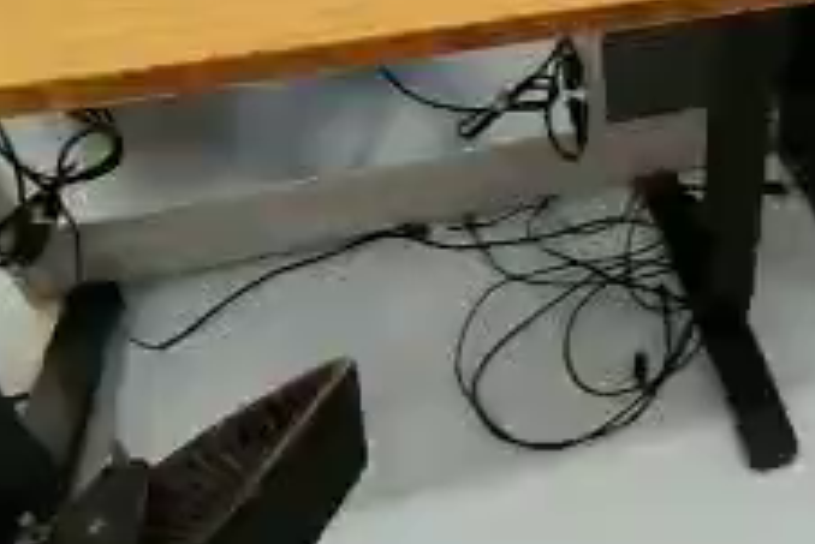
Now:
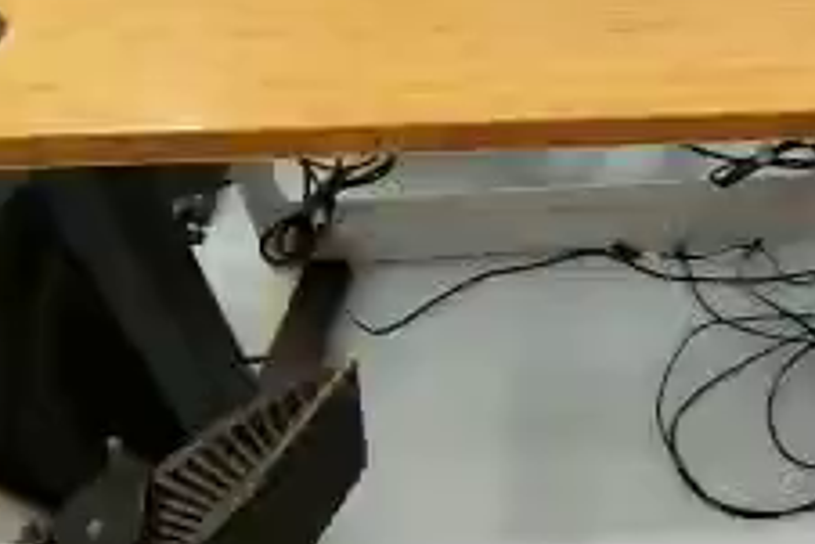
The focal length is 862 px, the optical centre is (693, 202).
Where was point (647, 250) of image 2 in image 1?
[434, 225]
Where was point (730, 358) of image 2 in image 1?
[524, 310]
